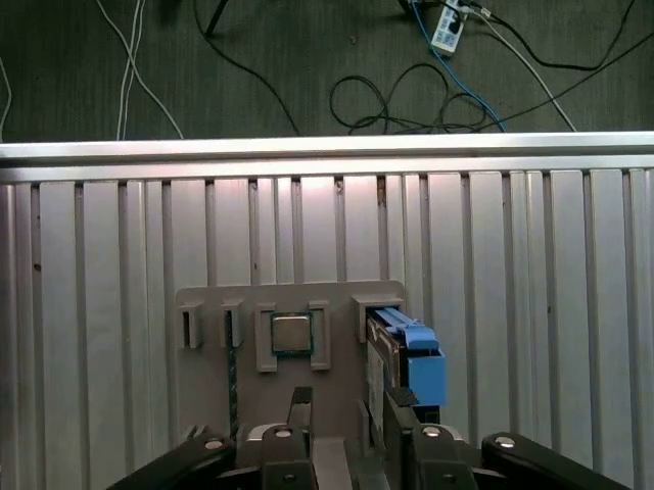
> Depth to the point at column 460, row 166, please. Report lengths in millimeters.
384 millimeters
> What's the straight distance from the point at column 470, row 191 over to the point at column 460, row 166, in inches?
1.0 inches
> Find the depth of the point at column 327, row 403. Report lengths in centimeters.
36.7 centimeters
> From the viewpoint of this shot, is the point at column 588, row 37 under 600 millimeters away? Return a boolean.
false
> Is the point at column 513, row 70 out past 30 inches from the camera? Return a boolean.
true
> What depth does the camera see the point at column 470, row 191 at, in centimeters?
38.5 centimeters
